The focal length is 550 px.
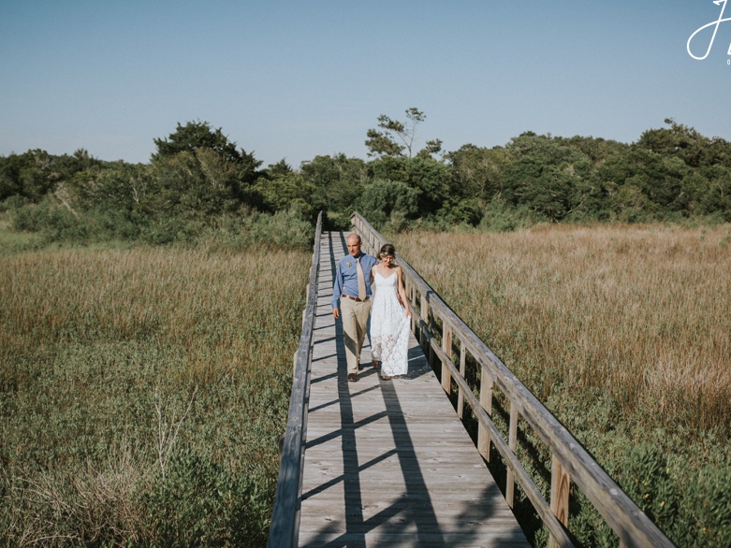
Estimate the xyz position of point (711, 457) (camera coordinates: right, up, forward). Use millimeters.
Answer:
(3349, -1779, 5252)

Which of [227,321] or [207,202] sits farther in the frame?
[207,202]

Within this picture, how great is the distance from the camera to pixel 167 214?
25333mm

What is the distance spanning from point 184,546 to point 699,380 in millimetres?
6073

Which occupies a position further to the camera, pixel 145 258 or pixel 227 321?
pixel 145 258

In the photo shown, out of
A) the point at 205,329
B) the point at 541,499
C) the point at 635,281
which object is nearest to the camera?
the point at 541,499

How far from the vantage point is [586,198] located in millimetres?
32191

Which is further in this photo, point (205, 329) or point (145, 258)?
point (145, 258)

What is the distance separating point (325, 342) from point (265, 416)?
175cm

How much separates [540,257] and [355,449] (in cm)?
1368

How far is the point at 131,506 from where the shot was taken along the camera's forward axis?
4.48 m

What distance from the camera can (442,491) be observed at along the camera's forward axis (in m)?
4.14

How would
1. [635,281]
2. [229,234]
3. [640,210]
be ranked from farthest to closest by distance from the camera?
[640,210] → [229,234] → [635,281]

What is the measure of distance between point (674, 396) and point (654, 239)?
16.0 meters

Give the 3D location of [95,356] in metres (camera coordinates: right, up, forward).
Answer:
(-4.45, -1.37, 9.04)

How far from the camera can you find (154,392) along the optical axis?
743cm

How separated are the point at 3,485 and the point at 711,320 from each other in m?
10.5

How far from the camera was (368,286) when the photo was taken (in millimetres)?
6568

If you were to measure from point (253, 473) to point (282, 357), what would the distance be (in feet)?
11.9

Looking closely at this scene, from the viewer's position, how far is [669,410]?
20.7ft

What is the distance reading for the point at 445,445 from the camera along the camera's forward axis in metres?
4.91

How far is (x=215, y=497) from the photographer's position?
449 centimetres

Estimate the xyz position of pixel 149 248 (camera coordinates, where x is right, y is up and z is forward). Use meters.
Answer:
(-8.27, 0.98, 21.07)
